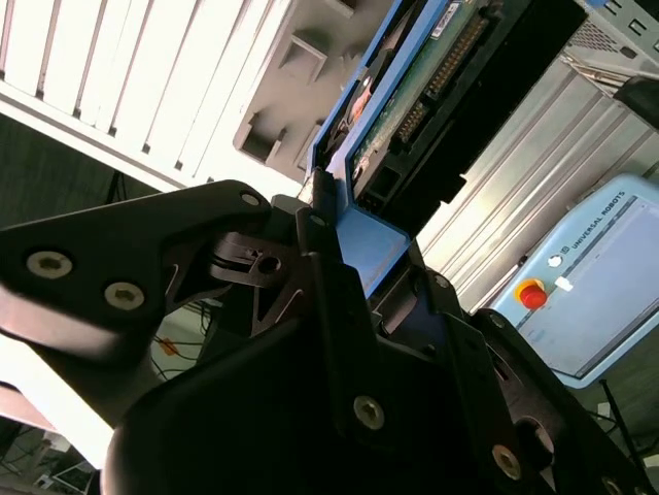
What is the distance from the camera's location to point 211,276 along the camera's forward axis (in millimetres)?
104

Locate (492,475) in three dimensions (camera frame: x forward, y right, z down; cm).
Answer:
(6.8, 2.8, 3.9)

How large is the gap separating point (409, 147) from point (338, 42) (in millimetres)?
323

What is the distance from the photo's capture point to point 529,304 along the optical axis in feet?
1.629

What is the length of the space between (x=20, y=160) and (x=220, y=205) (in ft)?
5.215

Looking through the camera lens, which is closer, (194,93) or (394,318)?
(394,318)

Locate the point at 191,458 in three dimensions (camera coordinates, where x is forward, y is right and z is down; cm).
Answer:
(5.4, -1.8, 2.8)

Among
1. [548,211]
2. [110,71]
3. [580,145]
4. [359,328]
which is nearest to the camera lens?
[359,328]

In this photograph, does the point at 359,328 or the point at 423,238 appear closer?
the point at 359,328

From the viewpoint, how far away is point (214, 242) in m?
0.101

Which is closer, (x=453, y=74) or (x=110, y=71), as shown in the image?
(x=453, y=74)

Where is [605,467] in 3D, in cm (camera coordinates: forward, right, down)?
(8.6, 5.9, 4.8)

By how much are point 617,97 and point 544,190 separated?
0.185 m

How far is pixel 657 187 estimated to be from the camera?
0.442 metres

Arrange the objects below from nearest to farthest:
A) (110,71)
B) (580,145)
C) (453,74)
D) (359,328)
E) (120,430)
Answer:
(120,430) → (359,328) → (453,74) → (110,71) → (580,145)

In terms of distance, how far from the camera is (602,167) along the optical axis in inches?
18.35

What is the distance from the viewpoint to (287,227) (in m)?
0.115

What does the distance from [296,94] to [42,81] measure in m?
0.271

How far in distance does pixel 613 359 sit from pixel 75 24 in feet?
2.575

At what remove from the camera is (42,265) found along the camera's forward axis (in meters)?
0.067

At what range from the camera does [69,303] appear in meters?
0.063

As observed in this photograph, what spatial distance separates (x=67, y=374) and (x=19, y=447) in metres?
2.588

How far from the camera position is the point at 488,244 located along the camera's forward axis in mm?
522
